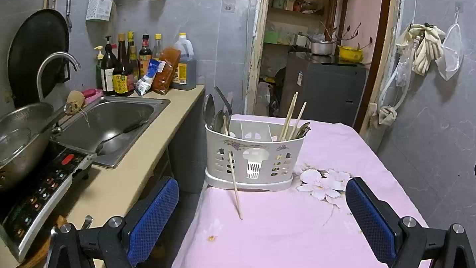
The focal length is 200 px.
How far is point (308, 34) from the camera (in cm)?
210.3
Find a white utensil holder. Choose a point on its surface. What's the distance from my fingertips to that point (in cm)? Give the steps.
Where the fingertips would meet: at (262, 173), depth ≈ 13.1 cm
White utensil holder: at (262, 162), depth ≈ 37.1 cm
Ahead = object depth - fingertip depth = 37.1 - 13.1 = 24.0 cm
Right of the fingertips ≈ 0.1 cm
Down from the fingertips ≈ 4.2 cm
Distance = sqrt(ahead^2 + right^2 + down^2) = sqrt(24.0^2 + 0.1^2 + 4.2^2) = 24.4 cm
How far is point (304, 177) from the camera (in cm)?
46.0
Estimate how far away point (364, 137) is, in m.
1.15
